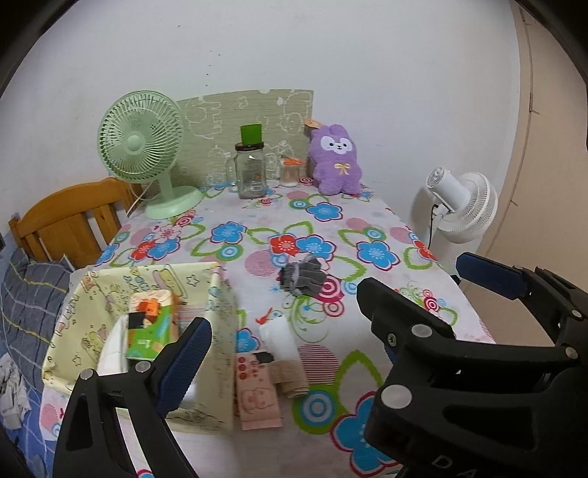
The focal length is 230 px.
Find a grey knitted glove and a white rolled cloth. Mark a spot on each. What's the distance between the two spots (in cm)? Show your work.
Grey knitted glove: at (303, 281), depth ≈ 30.2 cm
White rolled cloth: at (279, 338), depth ≈ 24.0 cm
Offset across the image ≈ 6.4 cm
Depth offset = 30.2 − 24.0 = 6.2 cm
Straight-line distance = √(offset across the image² + depth offset²) = √(6.4² + 6.2²) = 8.9 cm
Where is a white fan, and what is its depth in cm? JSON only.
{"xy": [463, 206], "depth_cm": 61.7}
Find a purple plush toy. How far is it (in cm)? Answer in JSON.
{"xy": [334, 162], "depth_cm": 55.7}
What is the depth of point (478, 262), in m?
0.116
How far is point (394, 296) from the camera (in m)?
0.084
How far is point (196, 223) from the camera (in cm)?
47.5
